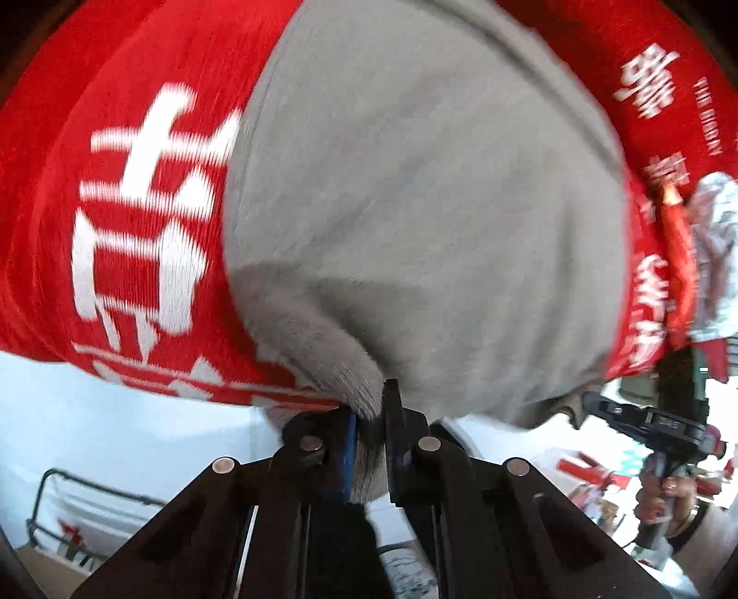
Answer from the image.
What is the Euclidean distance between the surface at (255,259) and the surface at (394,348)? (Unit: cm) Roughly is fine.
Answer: 8 cm or so.
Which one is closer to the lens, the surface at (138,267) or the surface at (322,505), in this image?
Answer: Going with the surface at (322,505).
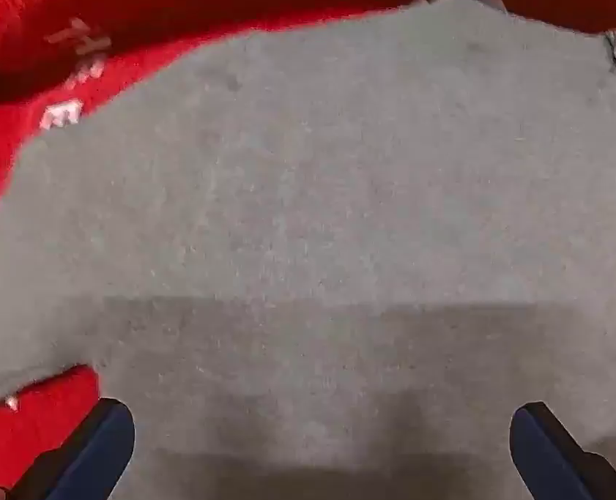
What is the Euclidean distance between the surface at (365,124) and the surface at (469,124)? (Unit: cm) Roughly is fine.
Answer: 3 cm or so.
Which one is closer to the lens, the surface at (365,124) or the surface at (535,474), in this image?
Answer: Going with the surface at (535,474).
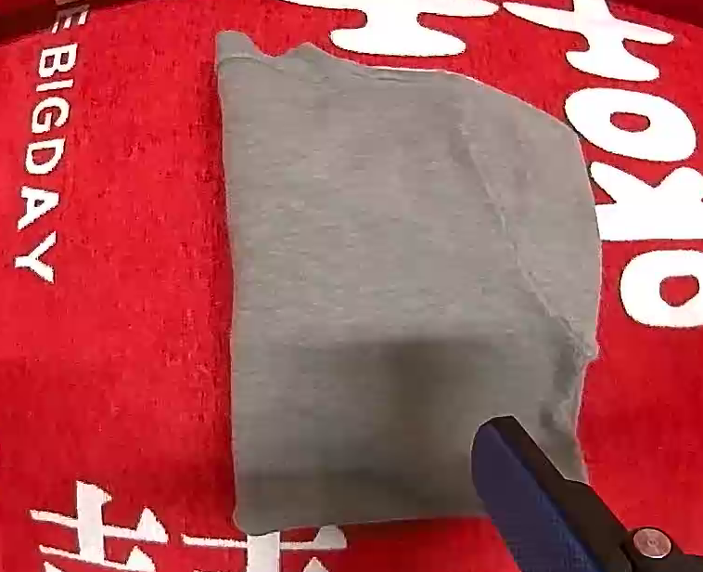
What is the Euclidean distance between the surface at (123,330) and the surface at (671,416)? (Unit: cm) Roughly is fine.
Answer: 40 cm or so.
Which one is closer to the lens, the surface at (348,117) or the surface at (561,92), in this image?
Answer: Going with the surface at (348,117).
